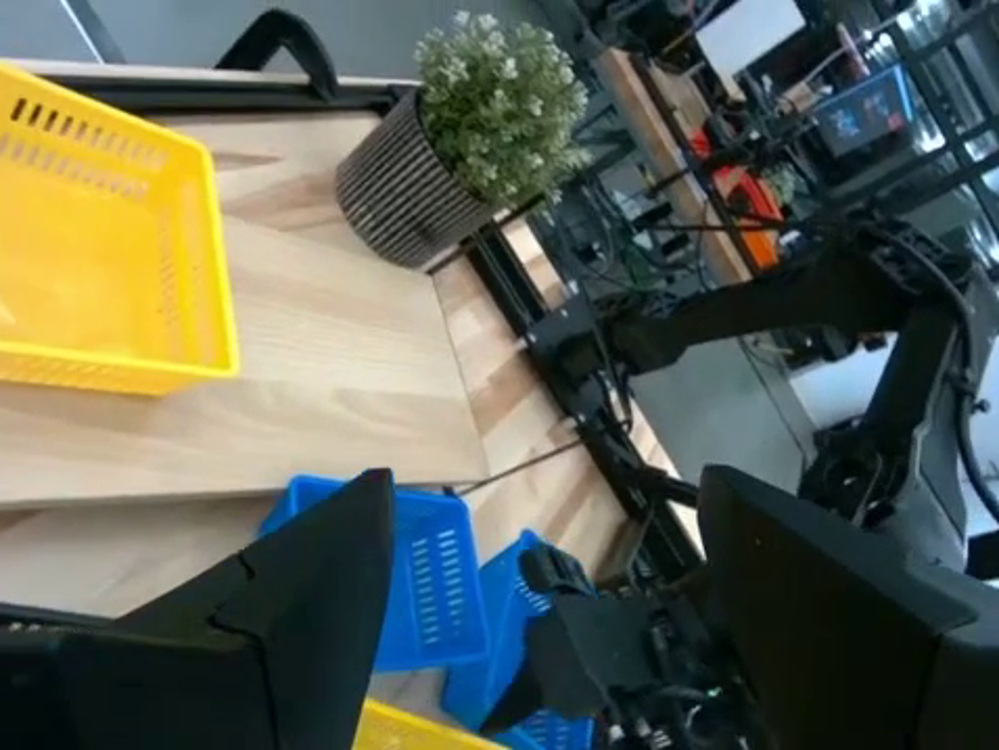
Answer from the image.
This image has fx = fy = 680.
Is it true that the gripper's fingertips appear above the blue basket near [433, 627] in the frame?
Yes.
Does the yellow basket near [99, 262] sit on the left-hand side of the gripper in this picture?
Yes.
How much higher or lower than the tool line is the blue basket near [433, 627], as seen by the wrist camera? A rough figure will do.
Around 0.28m down, I think.
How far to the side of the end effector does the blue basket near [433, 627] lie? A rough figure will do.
0.05m left, more or less.
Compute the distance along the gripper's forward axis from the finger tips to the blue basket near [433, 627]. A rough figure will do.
0.30m ahead.
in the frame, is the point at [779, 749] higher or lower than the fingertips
In the frame, the point at [779, 749] appears lower than the fingertips.
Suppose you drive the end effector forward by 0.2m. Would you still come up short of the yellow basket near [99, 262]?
Yes.
